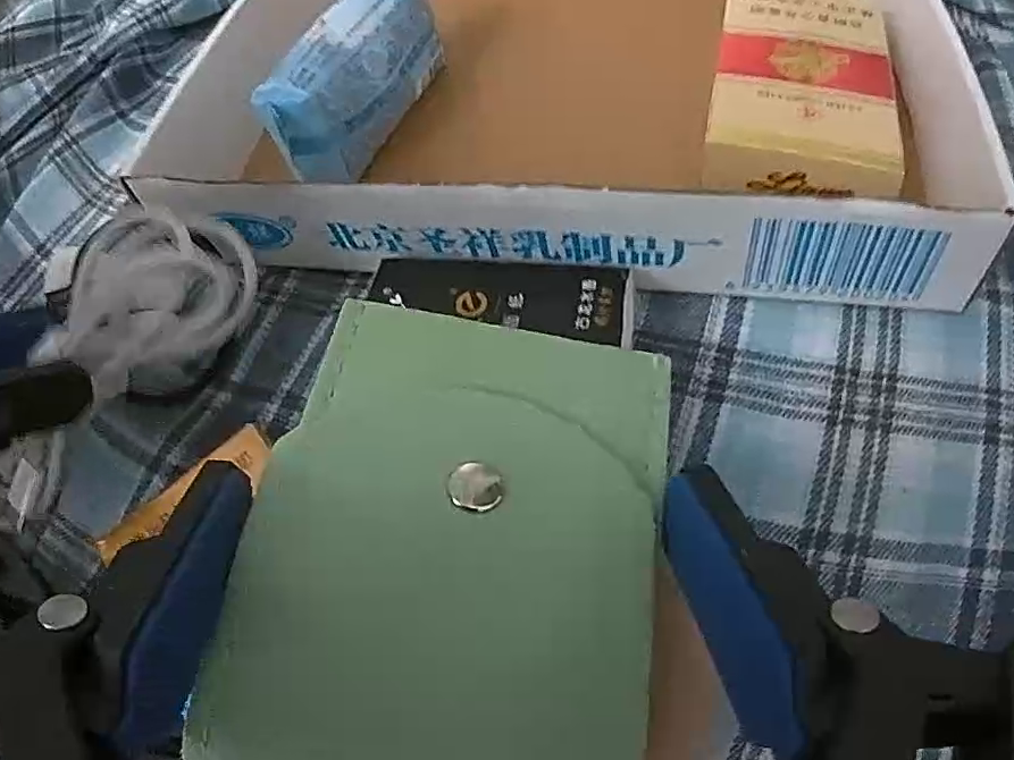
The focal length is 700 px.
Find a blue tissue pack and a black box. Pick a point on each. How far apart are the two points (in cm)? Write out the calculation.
Blue tissue pack: pixel (352, 73), depth ~ 20.6 cm
Black box: pixel (511, 305), depth ~ 16.1 cm
Offset in the image plane ~ 8.3 cm
Depth offset = 20.6 - 16.1 = 4.5 cm
Distance = sqrt(offset in the image plane**2 + depth offset**2) = sqrt(8.3**2 + 4.5**2) = 9.4 cm
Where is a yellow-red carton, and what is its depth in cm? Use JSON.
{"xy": [806, 90], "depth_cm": 17.4}
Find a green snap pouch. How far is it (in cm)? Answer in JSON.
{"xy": [454, 555], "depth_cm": 10.6}
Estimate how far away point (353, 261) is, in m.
0.197
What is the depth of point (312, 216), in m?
0.180
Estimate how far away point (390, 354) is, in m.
0.136
